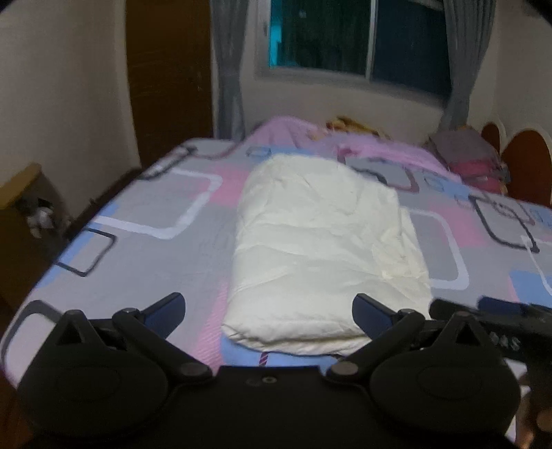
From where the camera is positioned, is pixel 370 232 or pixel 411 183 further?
pixel 411 183

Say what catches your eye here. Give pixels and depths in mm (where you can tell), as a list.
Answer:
- folded cream quilt (324, 249): 289 mm
- headboard (527, 166)
- patterned bed sheet (145, 239): 421 mm
- window (358, 38)

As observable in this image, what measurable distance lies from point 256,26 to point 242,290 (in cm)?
204.0

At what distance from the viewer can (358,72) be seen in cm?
164.9

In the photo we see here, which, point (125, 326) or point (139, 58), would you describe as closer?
point (125, 326)

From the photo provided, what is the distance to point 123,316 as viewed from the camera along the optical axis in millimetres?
84

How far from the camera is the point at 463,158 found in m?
1.304

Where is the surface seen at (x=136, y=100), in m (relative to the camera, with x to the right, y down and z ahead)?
(-1.227, -1.221, 1.881)

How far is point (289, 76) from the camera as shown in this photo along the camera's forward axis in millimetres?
1723

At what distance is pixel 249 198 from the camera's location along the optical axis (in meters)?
0.376

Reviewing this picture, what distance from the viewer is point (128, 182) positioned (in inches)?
85.30

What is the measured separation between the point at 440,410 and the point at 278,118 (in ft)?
4.603

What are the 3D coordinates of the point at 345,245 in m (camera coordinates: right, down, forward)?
(0.088, 0.013, 0.295)

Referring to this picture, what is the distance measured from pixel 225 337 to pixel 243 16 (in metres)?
2.009

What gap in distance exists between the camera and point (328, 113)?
183.5 centimetres

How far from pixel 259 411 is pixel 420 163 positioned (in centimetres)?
103.9

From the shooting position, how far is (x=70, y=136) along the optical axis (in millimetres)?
1416

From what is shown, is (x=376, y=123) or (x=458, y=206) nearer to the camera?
(x=458, y=206)
